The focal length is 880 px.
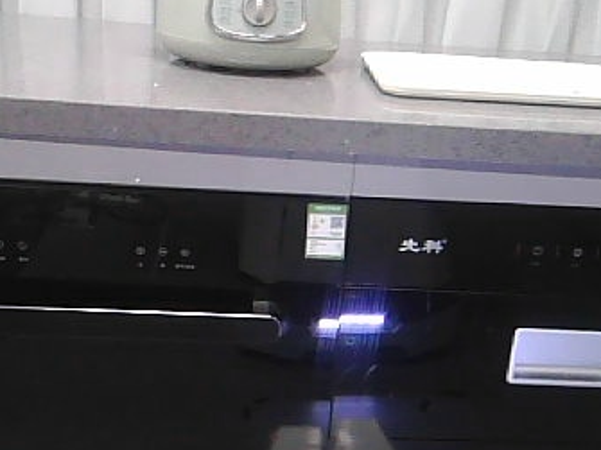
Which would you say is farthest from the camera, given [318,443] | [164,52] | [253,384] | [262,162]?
[164,52]

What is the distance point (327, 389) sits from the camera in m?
1.054

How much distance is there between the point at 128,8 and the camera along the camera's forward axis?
4.944ft

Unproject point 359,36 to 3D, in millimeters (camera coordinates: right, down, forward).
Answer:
(102, -326, 1549)

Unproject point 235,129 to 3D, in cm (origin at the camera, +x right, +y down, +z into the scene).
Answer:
(-6.8, -9.9, 93.3)

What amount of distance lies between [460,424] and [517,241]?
0.805ft

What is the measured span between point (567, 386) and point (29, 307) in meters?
0.637

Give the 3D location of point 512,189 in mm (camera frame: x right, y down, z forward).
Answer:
(234, -40, 981)

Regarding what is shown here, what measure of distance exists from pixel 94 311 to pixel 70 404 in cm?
13.6

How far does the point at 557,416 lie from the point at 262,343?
1.246 ft

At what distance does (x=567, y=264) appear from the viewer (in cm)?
101.7

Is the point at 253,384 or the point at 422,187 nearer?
the point at 422,187

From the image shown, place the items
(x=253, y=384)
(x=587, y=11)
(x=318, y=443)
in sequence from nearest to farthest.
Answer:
(x=318, y=443) → (x=253, y=384) → (x=587, y=11)

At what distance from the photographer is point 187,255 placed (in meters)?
0.988

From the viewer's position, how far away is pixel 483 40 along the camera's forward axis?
1.541 meters

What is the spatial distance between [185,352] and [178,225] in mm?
154

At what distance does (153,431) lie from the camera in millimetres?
1055

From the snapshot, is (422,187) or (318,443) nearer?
(318,443)

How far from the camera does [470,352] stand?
1049 millimetres

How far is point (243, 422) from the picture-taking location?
1.061 metres

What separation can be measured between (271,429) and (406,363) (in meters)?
0.182

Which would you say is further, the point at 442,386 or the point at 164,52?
the point at 164,52

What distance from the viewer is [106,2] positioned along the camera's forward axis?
1507mm
